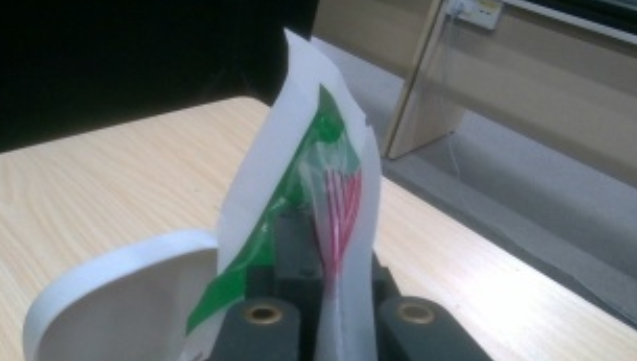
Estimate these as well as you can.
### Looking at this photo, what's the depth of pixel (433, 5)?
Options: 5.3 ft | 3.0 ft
5.3 ft

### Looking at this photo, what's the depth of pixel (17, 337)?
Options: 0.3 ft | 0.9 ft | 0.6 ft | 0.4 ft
0.9 ft

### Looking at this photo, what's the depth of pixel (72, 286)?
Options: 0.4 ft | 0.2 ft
0.4 ft

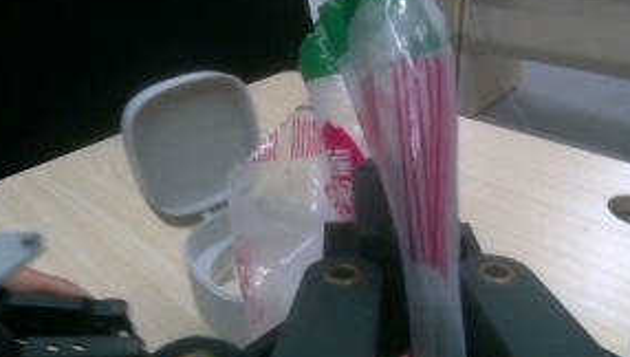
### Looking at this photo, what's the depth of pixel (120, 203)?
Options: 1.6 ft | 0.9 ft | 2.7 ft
1.6 ft

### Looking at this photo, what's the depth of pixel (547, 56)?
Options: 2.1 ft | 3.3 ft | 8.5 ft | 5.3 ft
5.3 ft

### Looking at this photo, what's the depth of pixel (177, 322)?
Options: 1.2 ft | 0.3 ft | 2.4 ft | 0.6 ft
1.2 ft

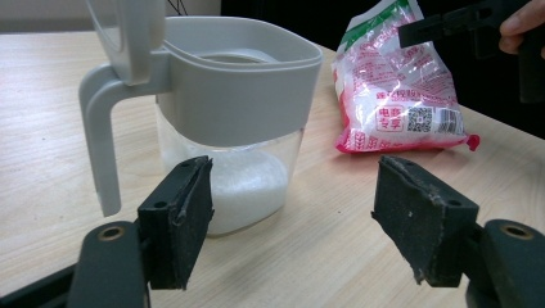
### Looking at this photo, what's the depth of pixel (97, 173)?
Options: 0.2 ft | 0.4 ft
0.4 ft

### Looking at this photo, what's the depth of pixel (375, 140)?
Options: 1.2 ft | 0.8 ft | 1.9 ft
0.8 ft

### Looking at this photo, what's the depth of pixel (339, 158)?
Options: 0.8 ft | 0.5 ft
0.8 ft

